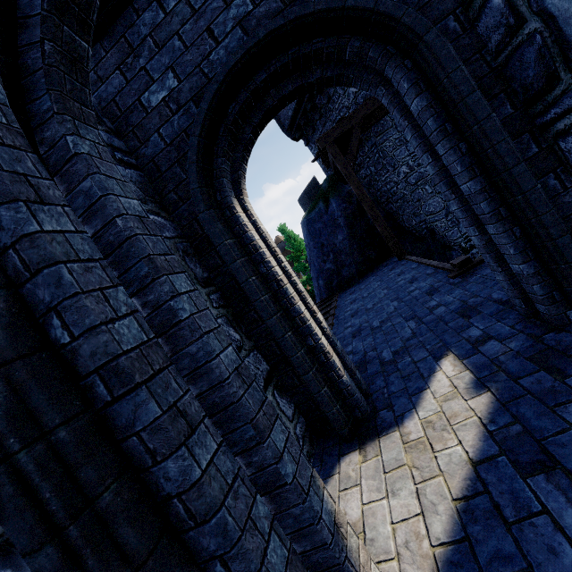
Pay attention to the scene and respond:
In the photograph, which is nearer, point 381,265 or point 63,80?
point 63,80

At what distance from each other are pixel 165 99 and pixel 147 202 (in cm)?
102

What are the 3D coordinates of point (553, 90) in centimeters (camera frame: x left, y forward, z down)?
(-178, 191, -130)

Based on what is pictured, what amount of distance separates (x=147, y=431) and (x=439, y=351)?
10.1 feet

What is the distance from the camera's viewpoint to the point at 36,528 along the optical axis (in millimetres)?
620

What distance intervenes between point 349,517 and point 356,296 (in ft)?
23.6

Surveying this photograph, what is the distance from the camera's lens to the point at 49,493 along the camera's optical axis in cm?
65

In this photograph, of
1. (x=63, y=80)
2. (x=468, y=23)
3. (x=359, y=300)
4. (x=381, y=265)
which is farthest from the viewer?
(x=381, y=265)

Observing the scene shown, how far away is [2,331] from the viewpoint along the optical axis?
72cm

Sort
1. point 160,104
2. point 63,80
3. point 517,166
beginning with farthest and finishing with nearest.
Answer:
point 160,104
point 517,166
point 63,80

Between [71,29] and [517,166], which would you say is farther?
[517,166]

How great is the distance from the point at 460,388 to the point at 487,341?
68 centimetres

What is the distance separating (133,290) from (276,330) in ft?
5.13

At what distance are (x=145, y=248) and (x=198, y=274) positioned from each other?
64.1 inches

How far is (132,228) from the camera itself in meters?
1.13

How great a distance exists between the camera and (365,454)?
2.32m

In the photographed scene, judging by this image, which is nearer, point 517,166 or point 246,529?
point 246,529

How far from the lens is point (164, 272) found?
1150 millimetres

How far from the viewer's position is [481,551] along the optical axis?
1.31 meters

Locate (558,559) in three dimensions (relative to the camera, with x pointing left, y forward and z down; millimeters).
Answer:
(-1089, 1145, 1093)

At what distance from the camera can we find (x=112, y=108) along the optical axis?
2.88m

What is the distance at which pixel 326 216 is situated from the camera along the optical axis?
38.9ft

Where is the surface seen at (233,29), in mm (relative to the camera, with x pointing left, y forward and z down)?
(463, 2533, -2268)
